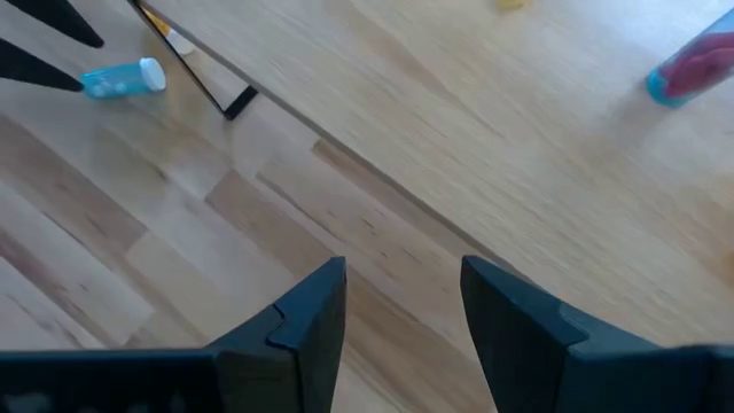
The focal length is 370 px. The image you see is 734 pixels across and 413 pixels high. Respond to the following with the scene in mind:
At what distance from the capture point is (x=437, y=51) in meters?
0.188

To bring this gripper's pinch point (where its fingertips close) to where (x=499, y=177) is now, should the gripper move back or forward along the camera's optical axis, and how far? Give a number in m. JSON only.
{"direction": "forward", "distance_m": 0.064}

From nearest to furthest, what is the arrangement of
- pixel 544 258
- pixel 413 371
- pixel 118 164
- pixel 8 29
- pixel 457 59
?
1. pixel 544 258
2. pixel 457 59
3. pixel 413 371
4. pixel 118 164
5. pixel 8 29

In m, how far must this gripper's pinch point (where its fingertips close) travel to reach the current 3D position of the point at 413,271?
0.206

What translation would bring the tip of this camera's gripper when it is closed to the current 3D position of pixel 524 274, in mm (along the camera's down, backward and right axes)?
(11, -55, 56)

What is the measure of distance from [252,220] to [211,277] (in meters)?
0.056

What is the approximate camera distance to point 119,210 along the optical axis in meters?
0.313

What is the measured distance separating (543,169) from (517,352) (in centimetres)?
12.3

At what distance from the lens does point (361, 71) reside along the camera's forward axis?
0.185 m

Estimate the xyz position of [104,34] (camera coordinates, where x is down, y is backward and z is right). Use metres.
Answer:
(-0.165, -0.351, -0.258)

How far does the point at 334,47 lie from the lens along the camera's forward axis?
7.39 inches

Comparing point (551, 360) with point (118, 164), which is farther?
point (118, 164)

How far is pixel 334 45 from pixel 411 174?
0.258ft

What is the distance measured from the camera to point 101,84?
1.064 ft

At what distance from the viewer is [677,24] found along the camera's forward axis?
194 mm

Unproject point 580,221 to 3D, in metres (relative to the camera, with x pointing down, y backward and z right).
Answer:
(0.007, -0.169, 0.095)

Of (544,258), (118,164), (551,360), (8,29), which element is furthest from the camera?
(8,29)

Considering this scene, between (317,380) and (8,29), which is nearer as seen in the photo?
(317,380)

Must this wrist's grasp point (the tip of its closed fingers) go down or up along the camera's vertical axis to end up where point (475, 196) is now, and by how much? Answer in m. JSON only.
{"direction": "up", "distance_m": 0.023}

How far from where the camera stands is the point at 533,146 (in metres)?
0.177

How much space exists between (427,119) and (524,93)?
2.02 inches

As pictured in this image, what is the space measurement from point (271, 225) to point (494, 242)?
0.205 meters

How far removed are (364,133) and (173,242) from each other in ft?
0.720

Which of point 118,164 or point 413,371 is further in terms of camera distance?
point 118,164

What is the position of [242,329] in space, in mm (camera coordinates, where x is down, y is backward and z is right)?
(21, -64, -23)

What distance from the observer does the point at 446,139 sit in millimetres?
178

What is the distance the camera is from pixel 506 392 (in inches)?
3.12
